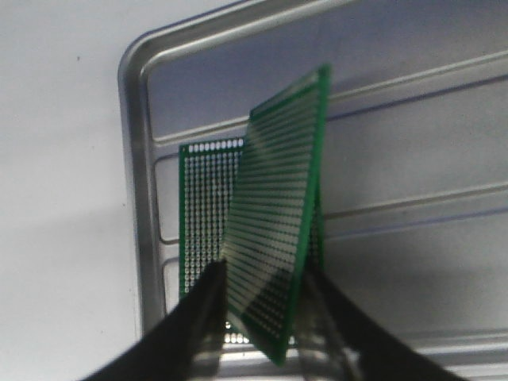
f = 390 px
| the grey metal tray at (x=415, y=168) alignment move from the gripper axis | 2.2 in right; 1.0 in up. |
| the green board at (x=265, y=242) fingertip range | 0.5 in. |
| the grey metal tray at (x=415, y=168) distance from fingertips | 2.9 in. |
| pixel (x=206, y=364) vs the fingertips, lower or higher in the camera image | Lower. |
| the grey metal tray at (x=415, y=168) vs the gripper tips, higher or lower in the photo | Higher. |
